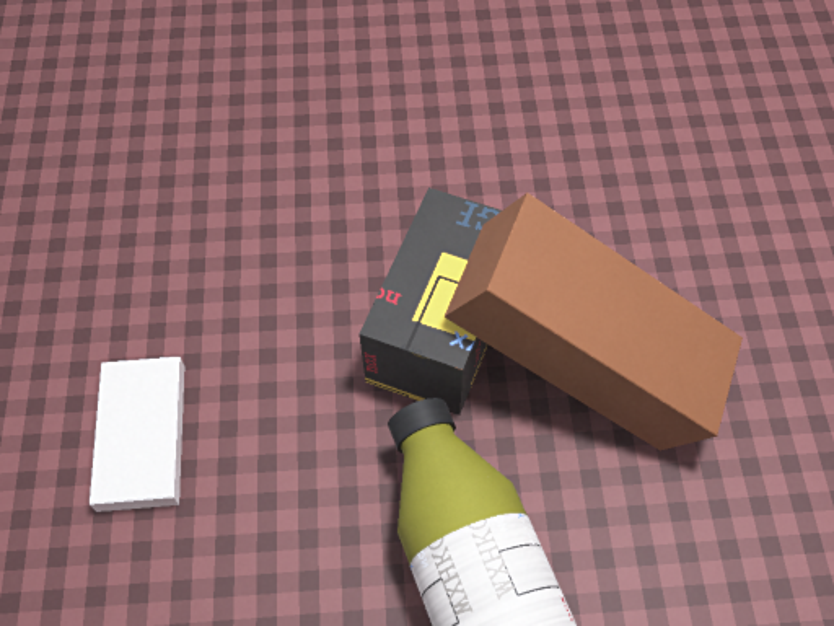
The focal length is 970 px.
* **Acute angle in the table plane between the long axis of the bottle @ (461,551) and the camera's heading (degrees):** 20 degrees
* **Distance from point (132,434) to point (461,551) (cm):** 18.0 cm
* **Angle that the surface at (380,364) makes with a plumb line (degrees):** 0 degrees
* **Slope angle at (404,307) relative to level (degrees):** 0 degrees
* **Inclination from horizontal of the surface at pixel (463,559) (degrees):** 19 degrees
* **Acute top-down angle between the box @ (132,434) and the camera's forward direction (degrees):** 3 degrees
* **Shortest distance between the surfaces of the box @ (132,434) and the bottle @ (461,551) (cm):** 10.6 cm
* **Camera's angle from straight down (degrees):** 29 degrees
